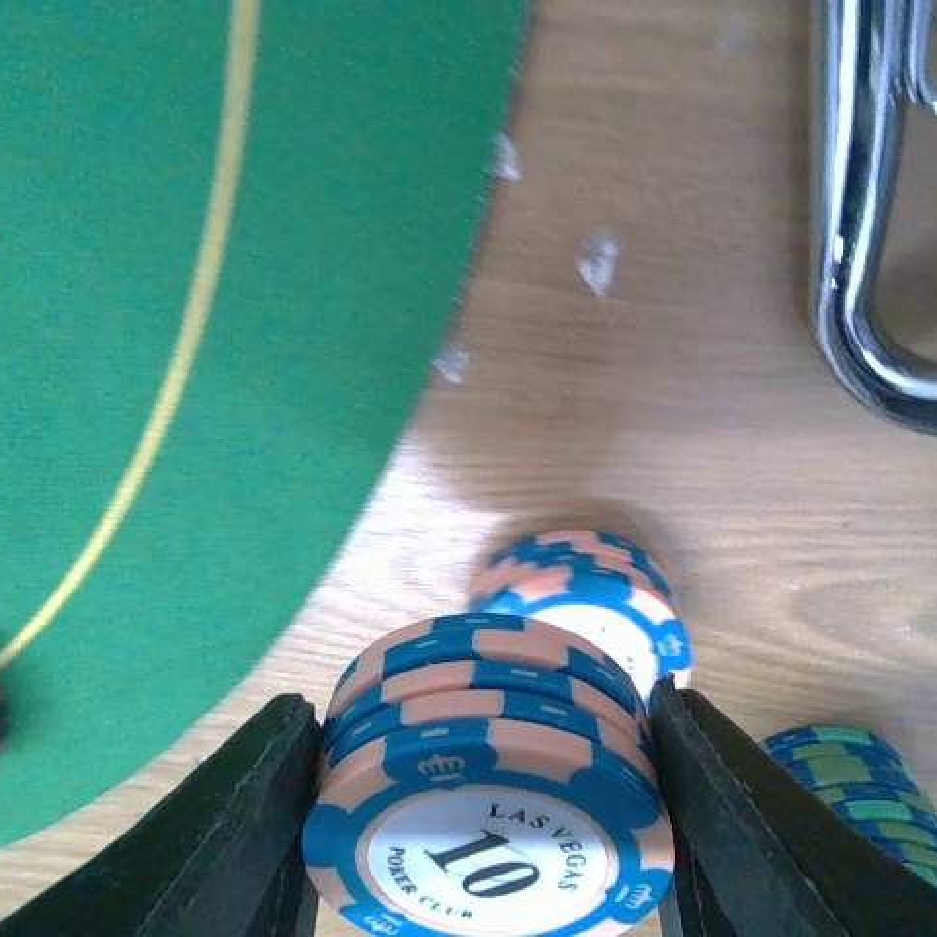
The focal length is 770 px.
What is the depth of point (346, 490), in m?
0.131
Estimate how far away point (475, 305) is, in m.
0.117
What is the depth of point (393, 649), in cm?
8.7
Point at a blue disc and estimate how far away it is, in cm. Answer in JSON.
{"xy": [469, 824], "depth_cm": 7.7}
